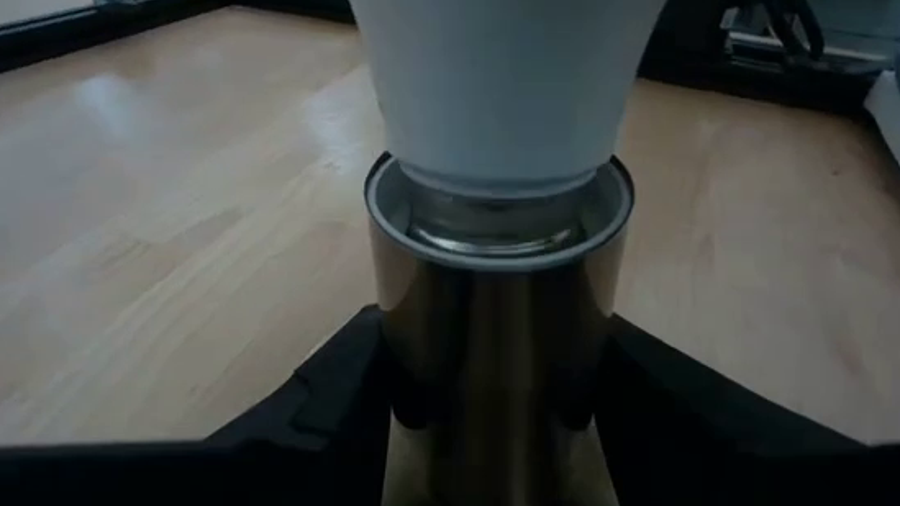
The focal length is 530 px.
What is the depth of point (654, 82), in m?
0.363
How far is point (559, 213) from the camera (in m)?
0.070
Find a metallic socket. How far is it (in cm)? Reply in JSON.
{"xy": [499, 311], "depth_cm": 7.3}
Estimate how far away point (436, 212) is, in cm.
7.1
